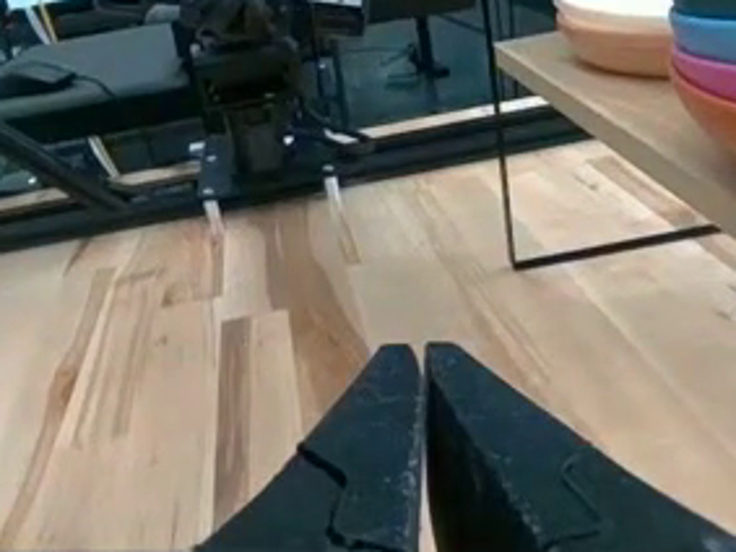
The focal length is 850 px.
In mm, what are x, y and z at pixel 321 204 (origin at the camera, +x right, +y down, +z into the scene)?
(-41, -63, 728)

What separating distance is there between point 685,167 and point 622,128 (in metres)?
0.053

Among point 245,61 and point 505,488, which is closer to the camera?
point 505,488

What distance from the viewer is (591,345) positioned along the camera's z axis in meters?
0.459

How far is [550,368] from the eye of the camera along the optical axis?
44.6 centimetres

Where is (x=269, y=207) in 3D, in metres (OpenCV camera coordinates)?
(-0.088, -0.062, 0.742)

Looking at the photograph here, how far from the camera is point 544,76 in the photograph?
0.404 metres

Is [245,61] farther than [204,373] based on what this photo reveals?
Yes

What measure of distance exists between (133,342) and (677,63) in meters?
0.399

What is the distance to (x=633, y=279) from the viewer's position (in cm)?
51.9

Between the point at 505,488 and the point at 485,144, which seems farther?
the point at 485,144

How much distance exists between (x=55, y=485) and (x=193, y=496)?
0.075 meters

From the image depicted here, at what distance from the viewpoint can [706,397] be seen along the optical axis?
405 millimetres

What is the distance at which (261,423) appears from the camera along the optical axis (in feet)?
1.435

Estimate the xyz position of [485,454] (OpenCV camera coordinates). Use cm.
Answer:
(1.0, 1.5, 7.5)

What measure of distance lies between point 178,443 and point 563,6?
286 mm

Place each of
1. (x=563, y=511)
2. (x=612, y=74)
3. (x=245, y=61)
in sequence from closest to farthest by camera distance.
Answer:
(x=563, y=511)
(x=612, y=74)
(x=245, y=61)

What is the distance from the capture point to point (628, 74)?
1.242ft

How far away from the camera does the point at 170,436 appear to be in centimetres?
44.0

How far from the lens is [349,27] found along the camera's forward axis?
1.893 ft

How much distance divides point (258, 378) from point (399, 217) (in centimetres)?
23.8

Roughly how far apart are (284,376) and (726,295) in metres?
0.254

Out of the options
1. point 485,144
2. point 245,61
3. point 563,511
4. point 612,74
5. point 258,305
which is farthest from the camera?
point 485,144
